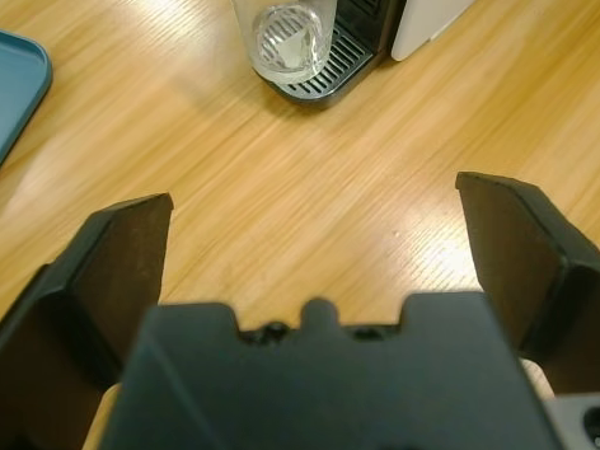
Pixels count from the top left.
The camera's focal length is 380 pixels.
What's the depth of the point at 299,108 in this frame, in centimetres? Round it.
Approximately 31 centimetres.

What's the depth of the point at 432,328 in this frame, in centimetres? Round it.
Approximately 5 centimetres.

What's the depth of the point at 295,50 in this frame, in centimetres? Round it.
Approximately 25 centimetres.

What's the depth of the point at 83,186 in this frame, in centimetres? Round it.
Approximately 29 centimetres.

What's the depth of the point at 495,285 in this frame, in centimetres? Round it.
Approximately 10 centimetres.

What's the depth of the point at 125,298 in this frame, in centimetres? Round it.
Approximately 9 centimetres.

